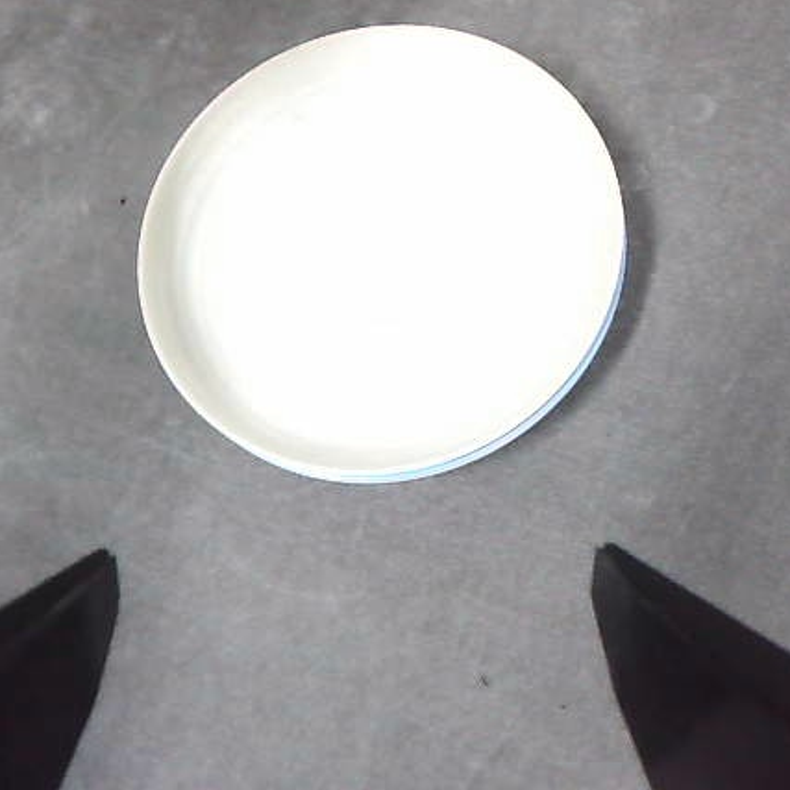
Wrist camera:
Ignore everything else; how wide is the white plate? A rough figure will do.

Approximately 21 cm.

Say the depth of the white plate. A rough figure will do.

Approximately 38 cm.

